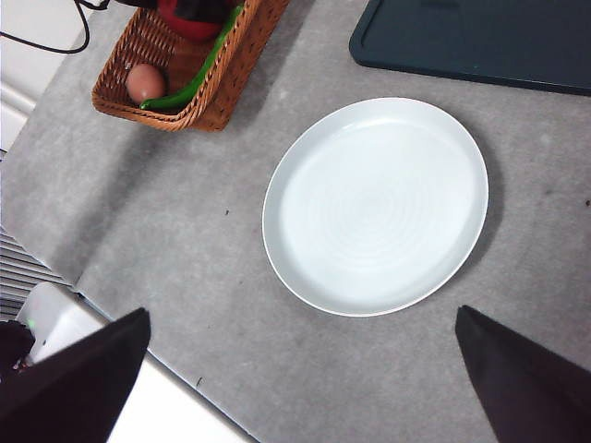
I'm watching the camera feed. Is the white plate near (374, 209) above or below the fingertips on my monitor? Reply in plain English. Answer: In the shot, the white plate near (374, 209) is above the fingertips.
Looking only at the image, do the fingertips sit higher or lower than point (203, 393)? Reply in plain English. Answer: In the image, the fingertips appear higher than point (203, 393).
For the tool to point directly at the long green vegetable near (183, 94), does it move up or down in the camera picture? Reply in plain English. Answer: Up, toward the long green vegetable near (183, 94).
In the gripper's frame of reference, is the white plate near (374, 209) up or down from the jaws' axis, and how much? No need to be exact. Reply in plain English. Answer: Go 4 cm down.
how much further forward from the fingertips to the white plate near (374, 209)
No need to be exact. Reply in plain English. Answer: 22 cm forward.
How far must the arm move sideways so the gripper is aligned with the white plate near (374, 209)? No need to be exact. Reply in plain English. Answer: Looks like 6 cm to the right.
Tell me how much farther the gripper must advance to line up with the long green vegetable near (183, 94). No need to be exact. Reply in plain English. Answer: Approx. 37 cm.
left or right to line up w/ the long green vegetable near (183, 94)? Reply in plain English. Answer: Pretty sure it's left.
